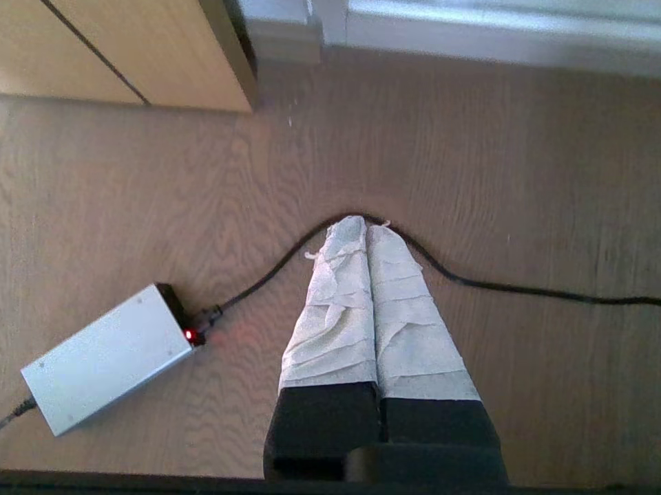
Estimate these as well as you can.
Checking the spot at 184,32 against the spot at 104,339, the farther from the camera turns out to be the spot at 104,339.
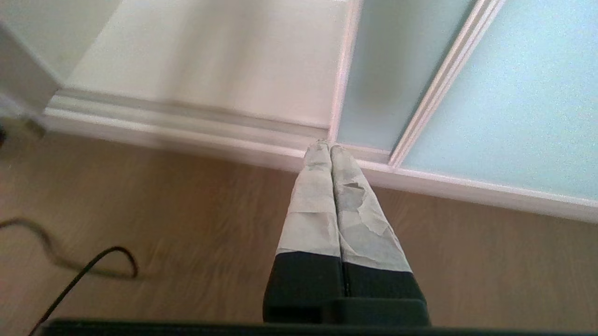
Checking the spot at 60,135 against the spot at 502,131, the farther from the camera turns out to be the spot at 60,135.
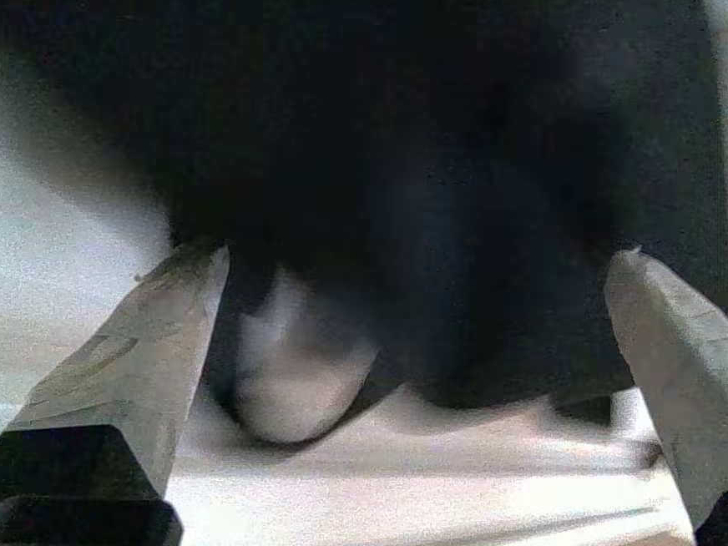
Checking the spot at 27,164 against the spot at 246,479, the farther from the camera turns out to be the spot at 246,479.
